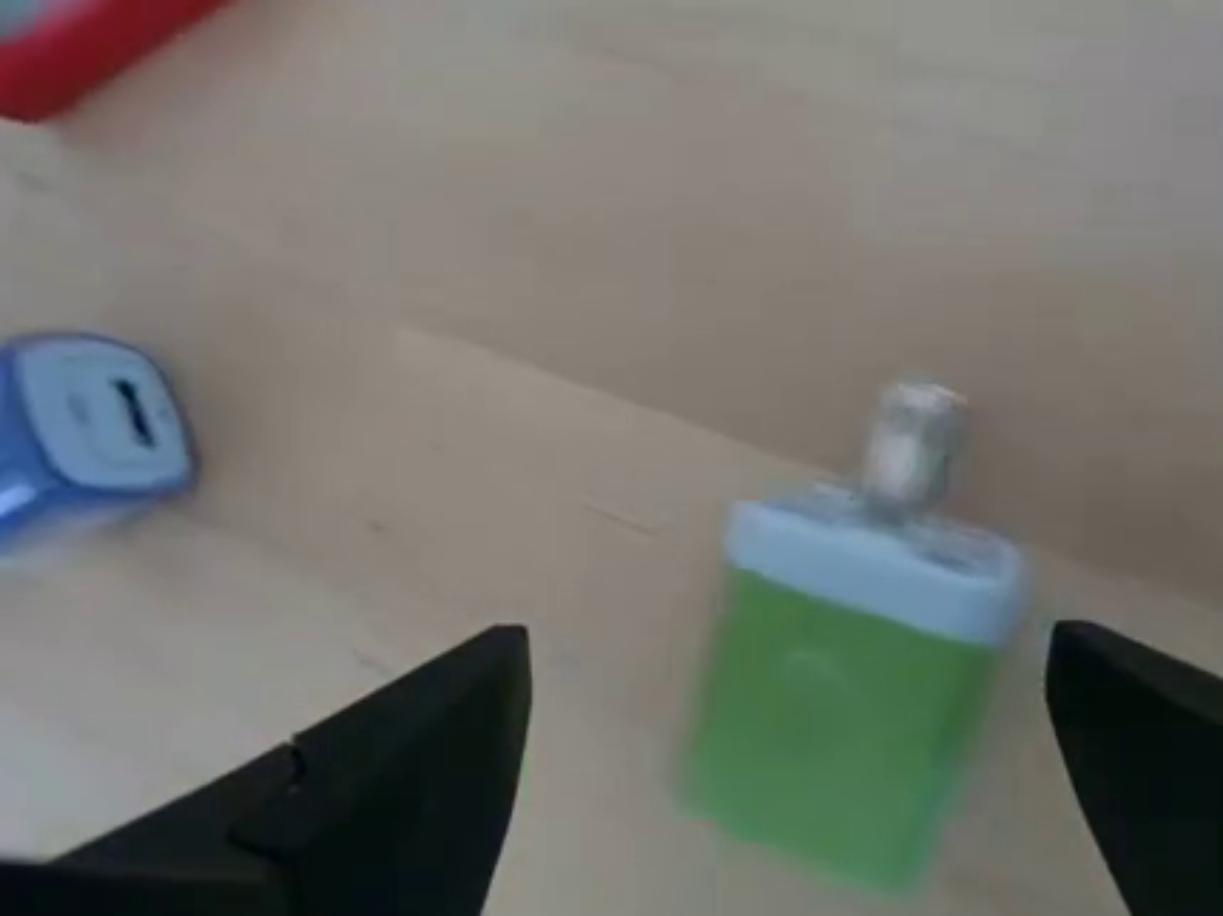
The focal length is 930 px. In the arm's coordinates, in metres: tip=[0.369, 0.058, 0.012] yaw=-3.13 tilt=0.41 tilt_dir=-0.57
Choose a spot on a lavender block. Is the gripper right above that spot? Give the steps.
Lavender block: at (29, 448)
Spot straight below the gripper: (804, 668)
Gap right in the picture ≈ -0.121 m
Gap up in the picture ≈ 0.023 m
Picture right, in the arm's axes = (cos(yaw), sin(yaw)) = (cos(-3.13), sin(-3.13)) = (-1.000, -0.012)
Picture up, in the arm's axes = (-sin(yaw), cos(yaw)) = (0.012, -1.000)
Move = gap right × picture right + gap up × picture up = -0.121 × (-1.000, -0.012) + 0.023 × (0.012, -1.000) = (0.121, -0.022) m
New position = tip + move = (0.369, 0.058) + (0.121, -0.022) = (0.490, 0.036) m
Length of the move = √(0.121² + (-0.022)²) = 0.123 m
Lined up (within 0.02 m)? 0.123 ≥ 0.02, so no
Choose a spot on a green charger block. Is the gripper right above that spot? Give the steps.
Green charger block: at (837, 692)
Spot straight below the gripper: (804, 668)
Gap right in the picture ≈ 0.005 m
Gap up in the picture ≈ 0.000 m
Picture right, in the arm's axes = (cos(yaw), sin(yaw)) = (cos(-3.13), sin(-3.13)) = (-1.000, -0.012)
Picture up, in the arm's axes = (-sin(yaw), cos(yaw)) = (0.012, -1.000)
Move = gap right × picture right + gap up × picture up = 0.005 × (-1.000, -0.012) + 0.000 × (0.012, -1.000) = (-0.005, 0.000) m
New position = tip + move = (0.369, 0.058) + (-0.005, 0.000) = (0.364, 0.058) m
Length of the move = √((-0.005)² + 0.000²) = 0.005 m
Lined up (within 0.02 m)? 0.005 < 0.02, so yes
